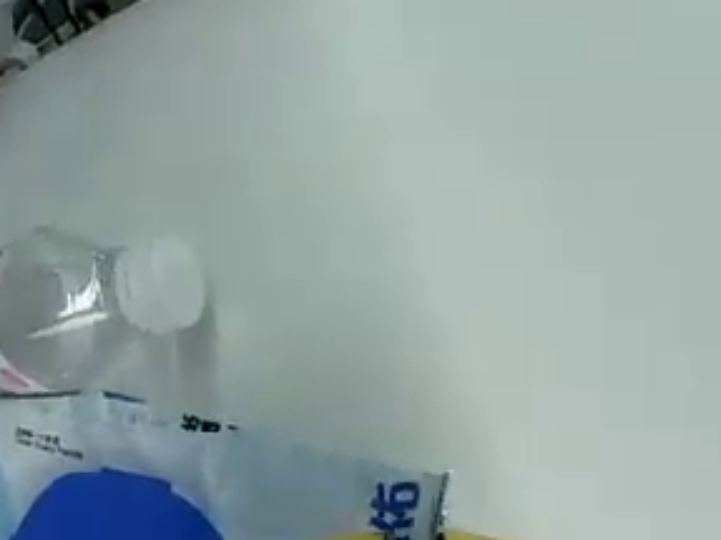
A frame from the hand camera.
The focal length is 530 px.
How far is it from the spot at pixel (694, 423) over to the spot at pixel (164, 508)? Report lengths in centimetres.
16.0 cm
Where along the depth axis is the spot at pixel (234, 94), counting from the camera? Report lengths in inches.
10.6 in
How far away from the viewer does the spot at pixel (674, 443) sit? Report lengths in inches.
4.9 in
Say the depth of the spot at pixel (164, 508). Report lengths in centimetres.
14.2 cm
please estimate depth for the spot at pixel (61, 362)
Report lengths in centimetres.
16.4 cm
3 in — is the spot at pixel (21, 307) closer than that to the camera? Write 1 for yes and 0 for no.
0
